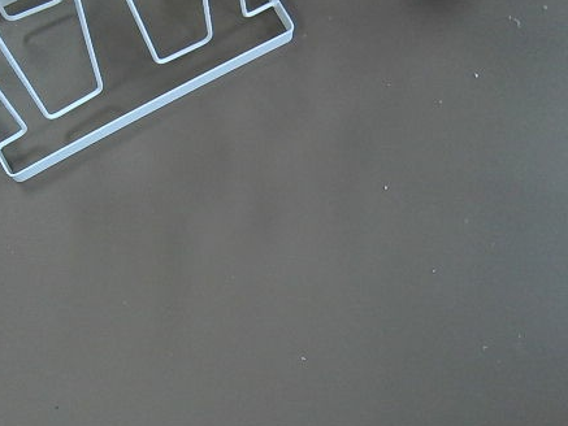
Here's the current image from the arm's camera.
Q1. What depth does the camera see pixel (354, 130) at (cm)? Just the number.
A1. 44.2

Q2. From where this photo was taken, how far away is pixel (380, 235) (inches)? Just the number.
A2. 16.8

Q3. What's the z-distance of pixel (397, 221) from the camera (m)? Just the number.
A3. 0.429

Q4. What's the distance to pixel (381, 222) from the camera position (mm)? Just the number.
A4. 428

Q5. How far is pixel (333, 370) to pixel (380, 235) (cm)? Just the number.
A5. 9.8

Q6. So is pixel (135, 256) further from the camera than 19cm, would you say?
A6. yes

